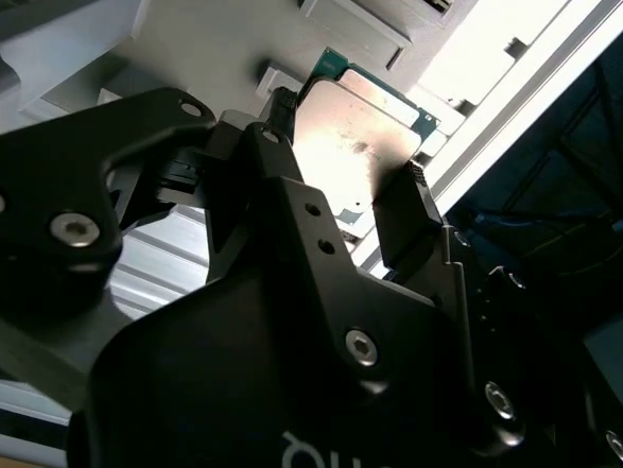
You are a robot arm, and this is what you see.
Give me the depth of the surface at x=266, y=316.
A. 0.238 m
B. 0.074 m
C. 0.133 m
D. 0.042 m
Answer: B
need distance the surface at x=266, y=316 to the surface at x=124, y=274
A. 0.304 m
B. 0.177 m
C. 0.104 m
Answer: A
Can you tell how far the surface at x=223, y=299 is from the camera?
A. 0.049 m
B. 0.073 m
Answer: B
Estimate the real-world distance between the surface at x=91, y=45 and the surface at x=136, y=16.
A. 0.053 m
B. 0.102 m
Answer: A
How far are the surface at x=61, y=336 and the surface at x=339, y=331 from each other?
A. 0.041 m
B. 0.021 m
C. 0.011 m
D. 0.006 m
Answer: A
